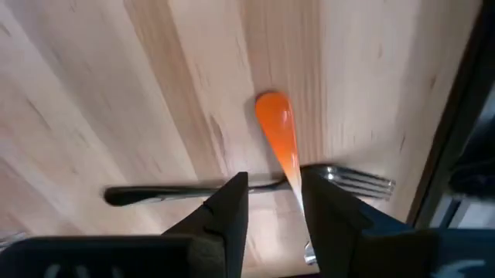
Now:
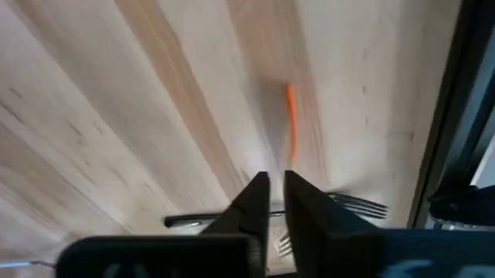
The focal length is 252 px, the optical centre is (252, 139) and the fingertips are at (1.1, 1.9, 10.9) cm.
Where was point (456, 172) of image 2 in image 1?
[488, 135]
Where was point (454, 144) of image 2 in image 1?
[490, 99]
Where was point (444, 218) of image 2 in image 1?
[468, 192]
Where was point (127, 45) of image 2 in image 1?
out of view
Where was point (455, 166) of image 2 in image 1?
[487, 127]
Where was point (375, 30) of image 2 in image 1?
out of view
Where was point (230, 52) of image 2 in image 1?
out of view
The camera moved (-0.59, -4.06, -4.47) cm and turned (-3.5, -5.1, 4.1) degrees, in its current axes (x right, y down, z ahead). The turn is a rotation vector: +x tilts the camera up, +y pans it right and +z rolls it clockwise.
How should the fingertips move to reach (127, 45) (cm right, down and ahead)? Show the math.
Match in image 1: out of view, so can't triangulate
Depth by eye ~ 12.2 cm
Right of the camera = (x - centre x) * depth / focal length = (127 - 252) * 12.2 / 252 = -6.1 cm
Down from the camera = (y - centre y) * depth / focal length = (45 - 139) * 12.2 / 252 = -4.6 cm
Offset = (right, down, depth) - fingertips = (-6.1, -4.6, 12.2) - (1.1, 1.9, 10.9) = (-7.2, -6.5, 1.3) cm
Would closing now pinch that exact spot? no
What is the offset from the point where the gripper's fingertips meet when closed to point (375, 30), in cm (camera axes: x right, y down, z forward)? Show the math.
Match in image 1: out of view, so can't triangulate
Depth by eye ~ 11.9 cm
Right of the camera = (x - centre x) * depth / focal length = (375 - 252) * 11.9 / 252 = 5.8 cm
Down from the camera = (y - centre y) * depth / focal length = (30 - 139) * 11.9 / 252 = -5.1 cm
Offset = (right, down, depth) - fingertips = (5.8, -5.1, 11.9) - (1.1, 1.9, 10.9) = (4.7, -7.0, 1.0) cm
Would closing now pinch that exact spot? no
